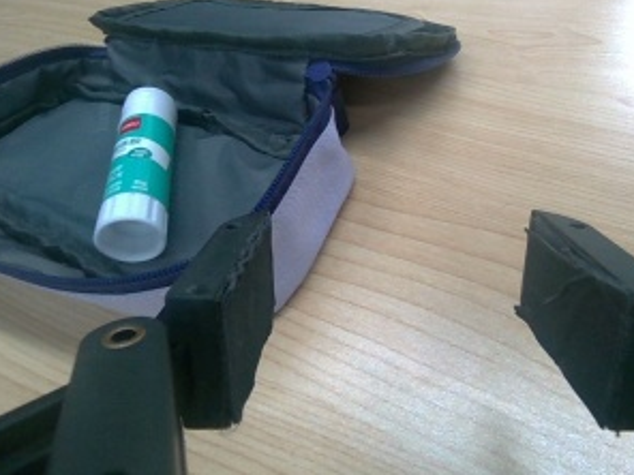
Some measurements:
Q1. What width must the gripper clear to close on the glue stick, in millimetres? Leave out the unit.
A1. 23

